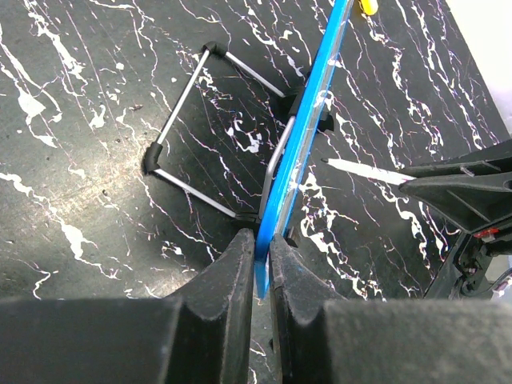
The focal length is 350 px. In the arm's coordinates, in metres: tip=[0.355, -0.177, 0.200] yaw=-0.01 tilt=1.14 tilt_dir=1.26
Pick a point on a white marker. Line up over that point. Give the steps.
White marker: pixel (393, 178)
Going straight down, the gripper lands at: (150, 246)
Gap right in the image ≈ 0.172 m
Gap up in the image ≈ 0.059 m
Image right, in the arm's axes = (cos(yaw), sin(yaw)) = (cos(-0.01), sin(-0.01)) = (1.000, -0.010)
Image up, in the arm's axes = (-sin(yaw), cos(yaw)) = (0.010, 1.000)
Move = gap right × image right + gap up × image up = 0.172 × (1.000, -0.010) + 0.059 × (0.010, 1.000) = (0.173, 0.057) m
New position = tip + move = (0.355, -0.177) + (0.173, 0.057) = (0.528, -0.120) m
Length of the move = √(0.173² + 0.057²) = 0.182 m
Lined up already (within 0.02 m)? 0.182 ≥ 0.02, so no
